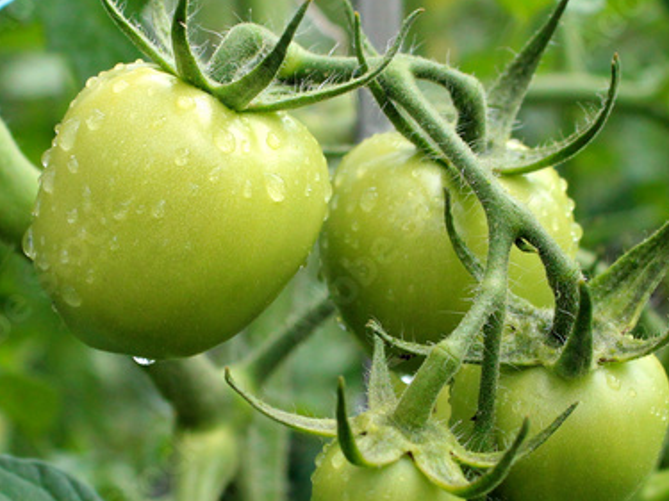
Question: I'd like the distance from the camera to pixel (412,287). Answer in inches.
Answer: 11.8

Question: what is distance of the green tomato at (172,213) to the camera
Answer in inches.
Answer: 11.2

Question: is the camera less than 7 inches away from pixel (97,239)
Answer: No.

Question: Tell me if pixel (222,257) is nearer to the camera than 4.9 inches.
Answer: No.

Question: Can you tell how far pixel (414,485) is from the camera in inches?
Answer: 10.8

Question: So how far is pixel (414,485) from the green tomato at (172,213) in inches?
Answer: 2.3

